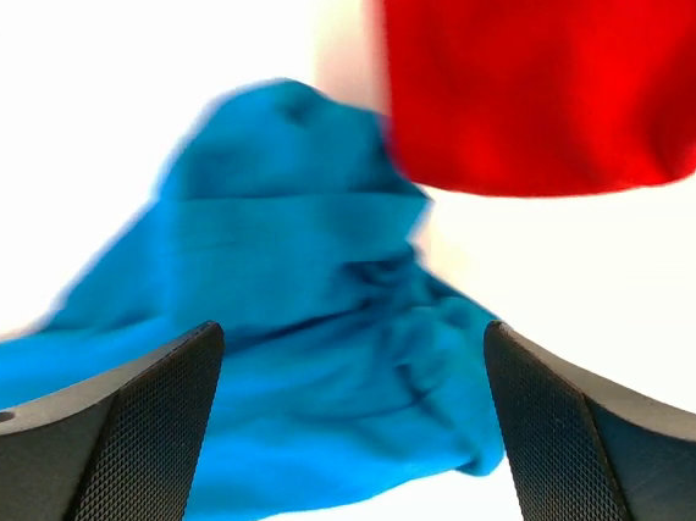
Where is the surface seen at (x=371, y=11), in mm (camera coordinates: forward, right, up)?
(260, 13, 134)

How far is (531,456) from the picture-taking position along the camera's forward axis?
0.358ft

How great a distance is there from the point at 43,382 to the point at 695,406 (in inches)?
12.98

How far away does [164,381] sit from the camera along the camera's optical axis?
0.106 m

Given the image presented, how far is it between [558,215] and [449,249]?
63mm

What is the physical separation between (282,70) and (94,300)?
14.9cm

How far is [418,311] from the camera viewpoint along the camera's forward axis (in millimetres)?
217

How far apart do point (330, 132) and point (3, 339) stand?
0.189m

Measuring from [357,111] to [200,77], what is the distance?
88 millimetres

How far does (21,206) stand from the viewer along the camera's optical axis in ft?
0.789

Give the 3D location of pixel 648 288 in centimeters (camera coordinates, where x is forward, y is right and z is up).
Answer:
(25.8, 16.5, -1.5)

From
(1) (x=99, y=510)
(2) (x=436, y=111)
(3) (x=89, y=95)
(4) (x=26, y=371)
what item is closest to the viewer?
(1) (x=99, y=510)

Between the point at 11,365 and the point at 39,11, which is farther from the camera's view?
the point at 39,11

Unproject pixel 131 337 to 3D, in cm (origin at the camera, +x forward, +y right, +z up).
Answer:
(21.3, -9.7, -3.4)

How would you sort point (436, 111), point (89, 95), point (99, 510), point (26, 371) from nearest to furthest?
point (99, 510)
point (436, 111)
point (26, 371)
point (89, 95)

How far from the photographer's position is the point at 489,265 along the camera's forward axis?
25.3 cm

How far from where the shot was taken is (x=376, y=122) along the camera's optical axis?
0.744 feet

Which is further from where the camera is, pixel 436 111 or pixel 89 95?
pixel 89 95

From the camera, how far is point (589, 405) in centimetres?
8.4

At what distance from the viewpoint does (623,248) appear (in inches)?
10.18

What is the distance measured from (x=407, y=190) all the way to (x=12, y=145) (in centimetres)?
19.7

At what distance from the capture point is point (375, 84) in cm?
25.7
